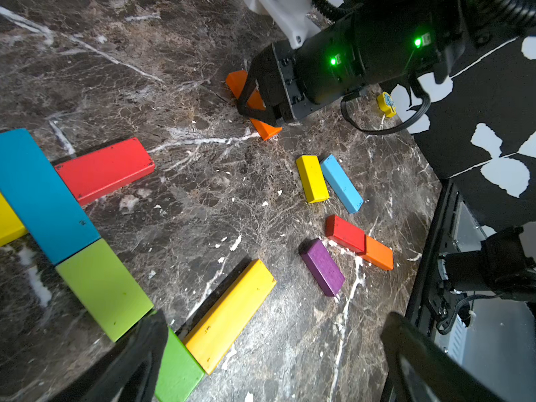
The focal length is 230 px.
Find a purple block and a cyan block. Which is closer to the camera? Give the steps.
Purple block: pixel (326, 271), depth ≈ 26.6 cm
Cyan block: pixel (334, 175), depth ≈ 33.4 cm
Depths: 26.6 < 33.4
Answer: purple block
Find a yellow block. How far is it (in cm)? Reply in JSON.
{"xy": [209, 341], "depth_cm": 17.7}
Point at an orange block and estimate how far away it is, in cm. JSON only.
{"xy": [236, 78], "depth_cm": 28.7}
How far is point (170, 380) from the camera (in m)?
0.16
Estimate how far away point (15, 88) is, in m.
0.17
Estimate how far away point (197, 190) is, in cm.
22.7
